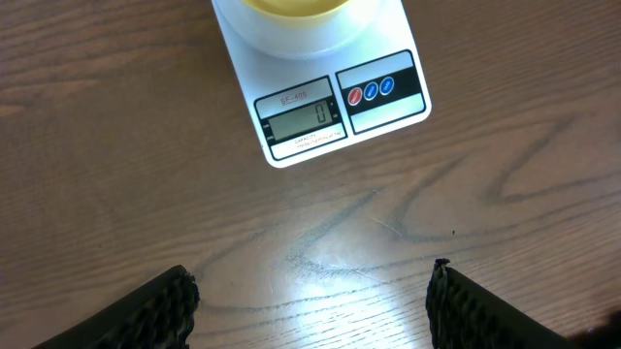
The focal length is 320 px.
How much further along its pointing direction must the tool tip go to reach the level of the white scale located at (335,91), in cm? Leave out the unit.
20.1

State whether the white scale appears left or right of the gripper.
right

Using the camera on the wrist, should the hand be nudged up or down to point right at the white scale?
up

